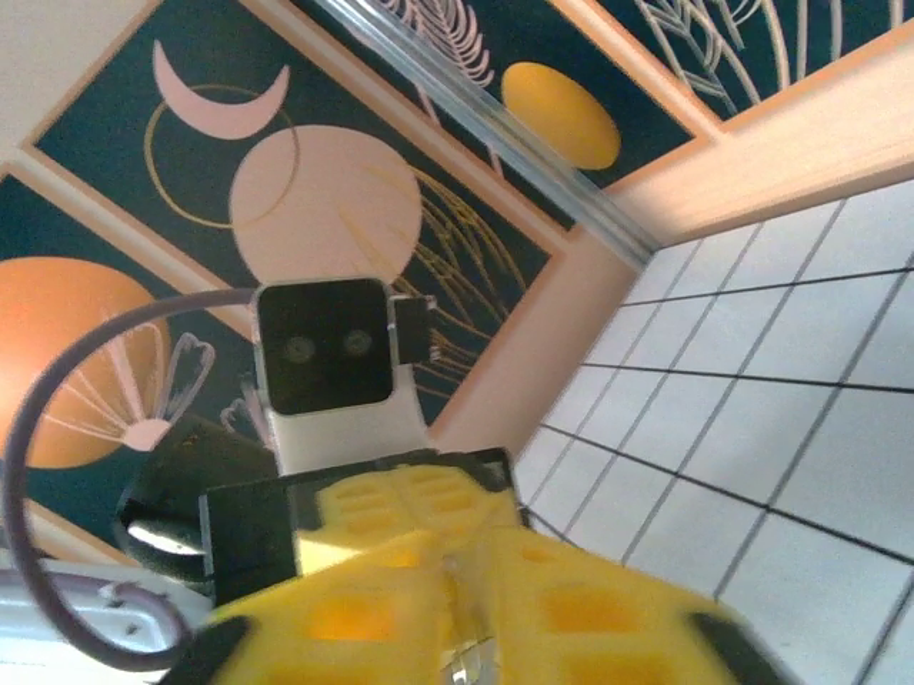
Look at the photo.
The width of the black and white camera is five centimetres.
